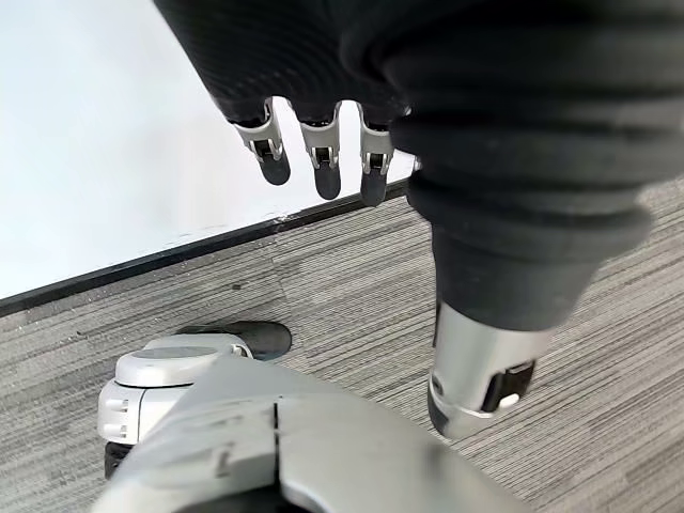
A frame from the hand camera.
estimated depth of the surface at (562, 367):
65.7 centimeters
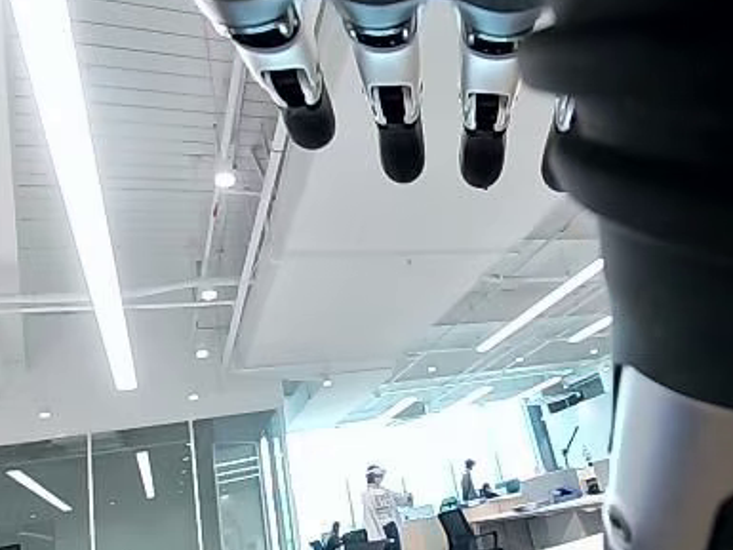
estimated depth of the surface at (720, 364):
5.8 centimeters
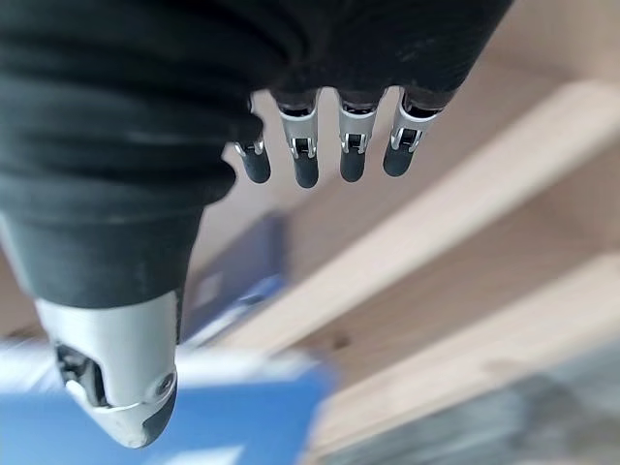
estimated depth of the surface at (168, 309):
7.2 centimeters
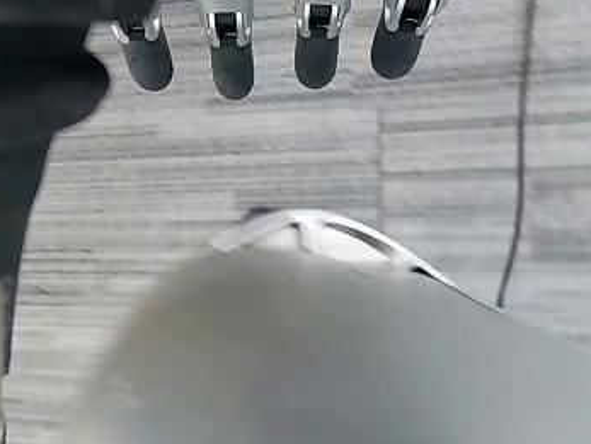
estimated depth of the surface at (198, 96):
64.6 centimeters
